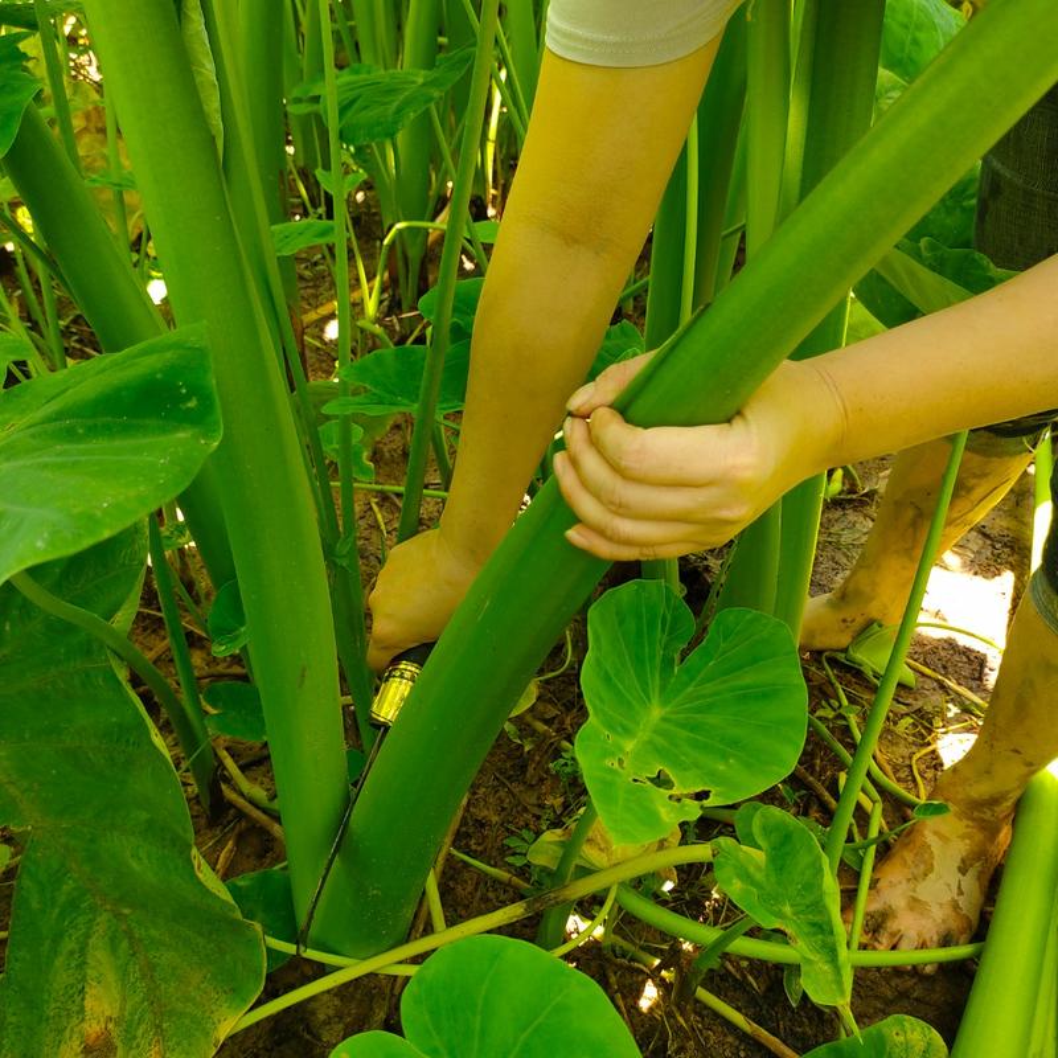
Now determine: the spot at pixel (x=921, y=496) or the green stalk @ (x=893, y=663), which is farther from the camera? spot at pixel (x=921, y=496)
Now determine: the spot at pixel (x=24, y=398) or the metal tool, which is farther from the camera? metal tool
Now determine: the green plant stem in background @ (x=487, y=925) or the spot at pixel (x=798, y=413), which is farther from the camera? green plant stem in background @ (x=487, y=925)
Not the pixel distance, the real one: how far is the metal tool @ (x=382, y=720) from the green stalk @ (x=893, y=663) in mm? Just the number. 301
